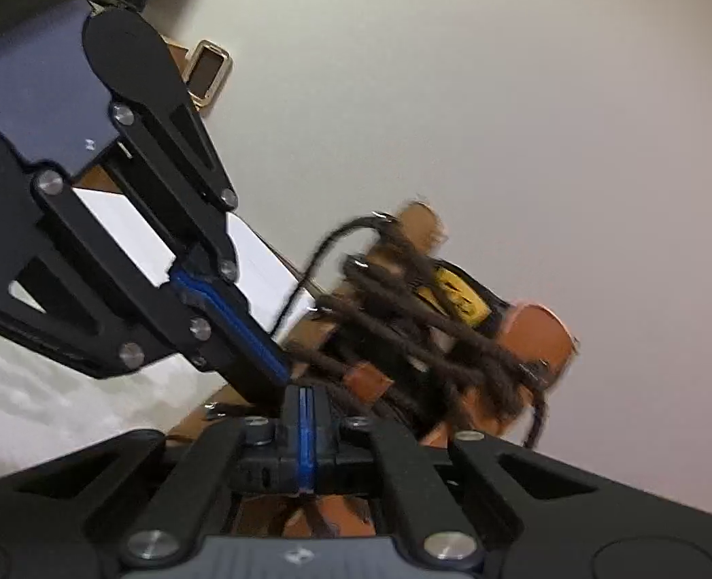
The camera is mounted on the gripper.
Which is the closer of the two, pixel (x=577, y=455) or pixel (x=299, y=174)?
=> Pixel (x=577, y=455)
Which is closest to the camera between pixel (x=639, y=174) and pixel (x=430, y=144)?
=> Pixel (x=639, y=174)
Measure how far pixel (x=430, y=144) and pixel (x=577, y=455) are from each other.
=> 118 centimetres
What's the distance from my viewpoint to pixel (x=653, y=462)?
=> 140 centimetres
Measure pixel (x=537, y=257) to pixel (x=639, y=174), straight line.
=> 43 centimetres
how far away is pixel (x=599, y=401) from the camera in this shot
=> 148 centimetres
Distance of pixel (x=537, y=257) from the lens?
=> 154 centimetres
